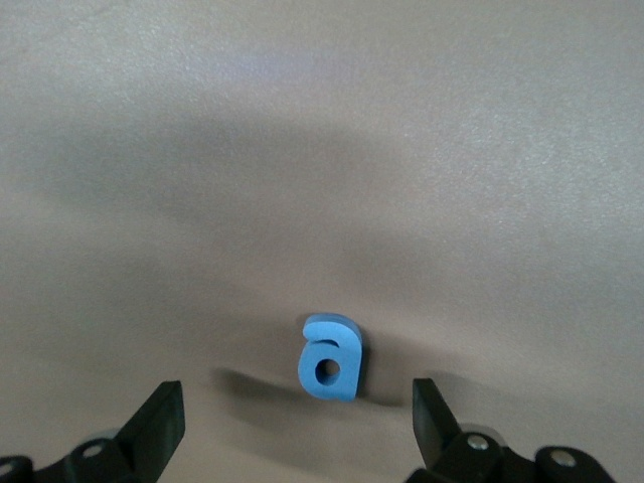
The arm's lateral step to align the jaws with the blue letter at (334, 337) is 1.4 cm to the right.
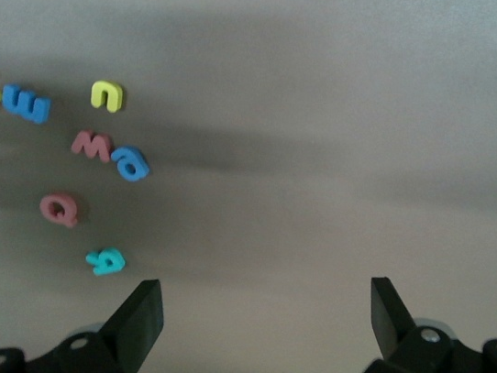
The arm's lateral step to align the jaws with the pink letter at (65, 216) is 21.2 cm to the left.
